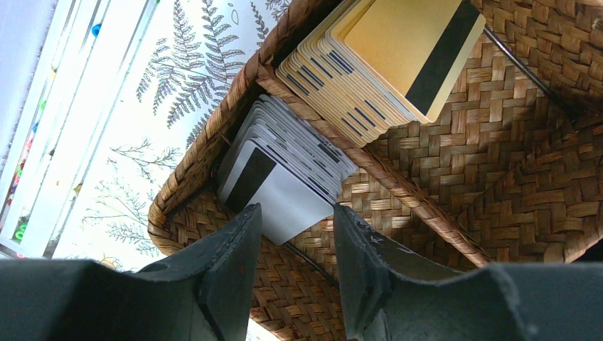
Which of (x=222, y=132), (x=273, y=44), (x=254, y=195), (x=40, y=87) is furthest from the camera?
(x=40, y=87)

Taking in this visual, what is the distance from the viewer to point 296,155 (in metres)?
0.145

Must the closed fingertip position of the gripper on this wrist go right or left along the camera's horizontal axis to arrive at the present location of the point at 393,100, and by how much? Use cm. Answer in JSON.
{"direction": "right", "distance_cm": 4.2}

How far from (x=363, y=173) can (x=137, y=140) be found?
0.520 ft

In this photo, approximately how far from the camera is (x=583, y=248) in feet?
0.408

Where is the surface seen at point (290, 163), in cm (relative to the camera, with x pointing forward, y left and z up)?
(14.5, 0.6, 0.5)

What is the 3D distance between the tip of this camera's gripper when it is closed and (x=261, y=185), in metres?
0.026

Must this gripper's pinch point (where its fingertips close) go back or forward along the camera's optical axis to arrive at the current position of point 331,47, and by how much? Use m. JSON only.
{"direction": "back", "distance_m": 0.020}

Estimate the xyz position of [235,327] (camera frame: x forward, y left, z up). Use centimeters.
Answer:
(8.6, 1.9, -4.3)

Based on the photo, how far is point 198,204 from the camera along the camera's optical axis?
0.602 ft

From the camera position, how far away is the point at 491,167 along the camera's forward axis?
0.197 meters

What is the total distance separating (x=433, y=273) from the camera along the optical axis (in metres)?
0.067

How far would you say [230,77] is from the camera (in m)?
0.196

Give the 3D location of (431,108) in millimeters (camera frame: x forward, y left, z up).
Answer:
(136, -57, 29)

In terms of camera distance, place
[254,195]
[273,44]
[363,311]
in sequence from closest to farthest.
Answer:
[363,311], [273,44], [254,195]

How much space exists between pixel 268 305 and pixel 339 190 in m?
0.074

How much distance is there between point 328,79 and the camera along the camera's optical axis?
13.5 cm

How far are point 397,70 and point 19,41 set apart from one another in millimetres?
264

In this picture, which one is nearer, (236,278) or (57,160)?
(236,278)

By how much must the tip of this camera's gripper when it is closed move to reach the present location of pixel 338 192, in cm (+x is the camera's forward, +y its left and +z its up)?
(0.2, -1.9, 0.9)

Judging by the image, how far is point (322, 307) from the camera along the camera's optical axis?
0.648 feet

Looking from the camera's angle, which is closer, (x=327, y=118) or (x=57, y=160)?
(x=327, y=118)

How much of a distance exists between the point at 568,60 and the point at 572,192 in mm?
64

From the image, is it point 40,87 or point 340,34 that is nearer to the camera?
point 340,34

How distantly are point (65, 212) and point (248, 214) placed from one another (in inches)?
8.72

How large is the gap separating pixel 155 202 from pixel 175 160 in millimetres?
84

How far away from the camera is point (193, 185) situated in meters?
0.166
